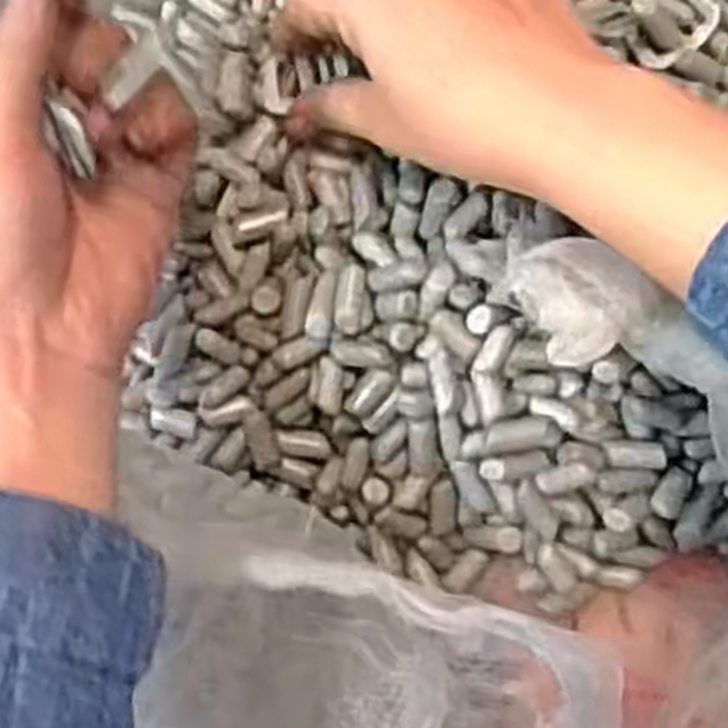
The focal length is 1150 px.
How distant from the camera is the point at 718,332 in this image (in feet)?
0.969

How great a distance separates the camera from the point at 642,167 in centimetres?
31.2

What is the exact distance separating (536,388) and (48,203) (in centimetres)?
16.8

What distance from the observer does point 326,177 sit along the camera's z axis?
0.406 metres

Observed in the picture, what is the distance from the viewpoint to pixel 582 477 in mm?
387

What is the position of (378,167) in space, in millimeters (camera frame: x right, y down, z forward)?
(5, -71, 409)

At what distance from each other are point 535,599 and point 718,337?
14.2 cm

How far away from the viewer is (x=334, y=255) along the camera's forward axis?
39.7 centimetres

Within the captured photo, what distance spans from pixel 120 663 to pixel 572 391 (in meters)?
0.165

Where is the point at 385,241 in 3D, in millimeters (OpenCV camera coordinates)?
(8, -43, 401)

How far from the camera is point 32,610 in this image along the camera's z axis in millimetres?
308

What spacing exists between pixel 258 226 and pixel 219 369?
0.171 feet

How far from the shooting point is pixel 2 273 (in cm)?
32.7

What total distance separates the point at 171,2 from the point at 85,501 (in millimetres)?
201

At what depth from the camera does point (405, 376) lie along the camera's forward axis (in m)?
0.392

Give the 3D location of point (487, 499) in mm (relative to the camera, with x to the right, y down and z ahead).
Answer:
(43, 47, 402)

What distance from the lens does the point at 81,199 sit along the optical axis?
352 mm
